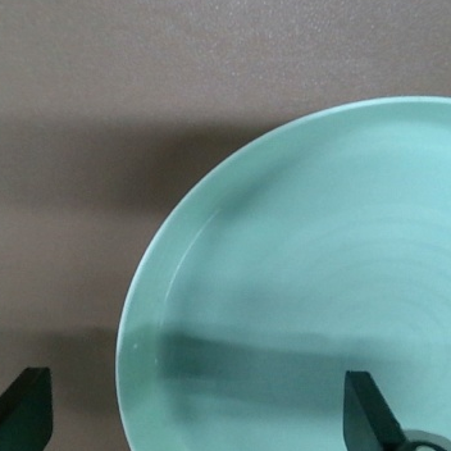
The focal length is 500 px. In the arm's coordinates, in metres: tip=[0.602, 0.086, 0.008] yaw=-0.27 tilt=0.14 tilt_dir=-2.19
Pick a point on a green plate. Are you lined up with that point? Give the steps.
Green plate: at (393, 292)
Spot straight below the gripper: (203, 358)
Gap right in the picture ≈ 0.066 m
Gap up in the picture ≈ 0.025 m
Picture right, in the arm's axes = (cos(yaw), sin(yaw)) = (cos(-0.27), sin(-0.27)) = (0.964, -0.267)
Picture up, in the arm's axes = (-sin(yaw), cos(yaw)) = (0.267, 0.964)
Move = gap right × picture right + gap up × picture up = 0.066 × (0.964, -0.267) + 0.025 × (0.267, 0.964) = (0.070, 0.006) m
Target = tip + move = (0.602, 0.086) + (0.070, 0.006) = (0.672, 0.092) m
Length of the move = √(0.070² + 0.006²) = 0.070 m
Lined up (within 0.02 m)? 0.070 ≥ 0.02, so no
